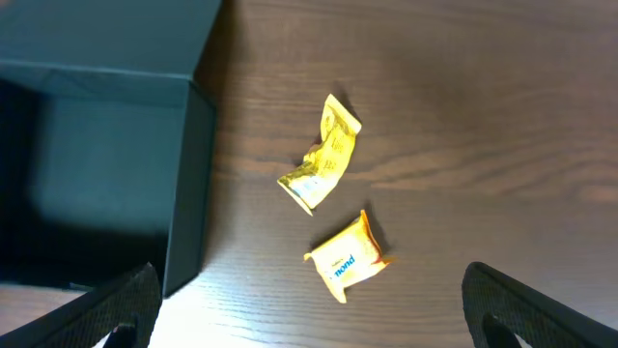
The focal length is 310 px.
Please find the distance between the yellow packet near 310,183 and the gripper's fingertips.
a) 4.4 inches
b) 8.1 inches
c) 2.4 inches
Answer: b
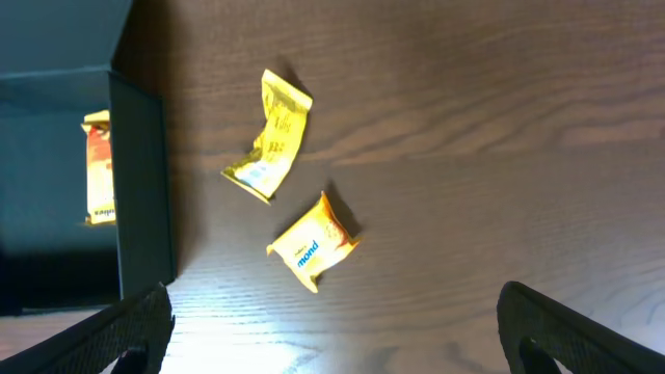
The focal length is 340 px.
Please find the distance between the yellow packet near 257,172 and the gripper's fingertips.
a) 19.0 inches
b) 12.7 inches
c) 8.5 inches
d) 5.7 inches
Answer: c
